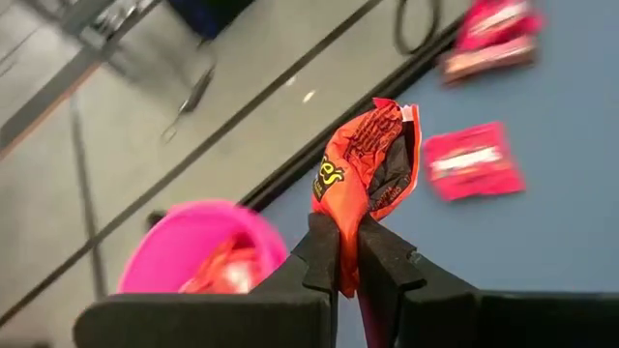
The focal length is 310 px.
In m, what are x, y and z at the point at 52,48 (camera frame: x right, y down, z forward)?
(-2.621, -1.296, 3.134)

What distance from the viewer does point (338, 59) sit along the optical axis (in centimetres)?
162.6

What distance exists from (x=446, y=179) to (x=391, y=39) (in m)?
1.456

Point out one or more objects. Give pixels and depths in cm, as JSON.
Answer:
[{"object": "pink basket", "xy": [198, 248], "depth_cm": 30.0}]

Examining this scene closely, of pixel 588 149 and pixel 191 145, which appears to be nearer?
pixel 588 149

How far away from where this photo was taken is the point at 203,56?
2.120 metres

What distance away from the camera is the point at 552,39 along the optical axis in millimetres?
328

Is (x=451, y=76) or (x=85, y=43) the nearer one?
(x=451, y=76)

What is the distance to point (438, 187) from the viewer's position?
295 mm

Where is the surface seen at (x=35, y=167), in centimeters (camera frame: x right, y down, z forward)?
(-212.4, -7.1, 237.8)

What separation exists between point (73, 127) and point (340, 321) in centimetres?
286.5

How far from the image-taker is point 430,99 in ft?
1.160

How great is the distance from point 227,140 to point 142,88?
104.7 centimetres

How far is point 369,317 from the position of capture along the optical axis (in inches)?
3.10

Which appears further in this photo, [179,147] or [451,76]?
[179,147]

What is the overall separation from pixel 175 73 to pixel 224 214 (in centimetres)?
221.7

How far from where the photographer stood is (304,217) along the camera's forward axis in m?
0.352

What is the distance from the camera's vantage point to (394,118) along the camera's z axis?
114mm
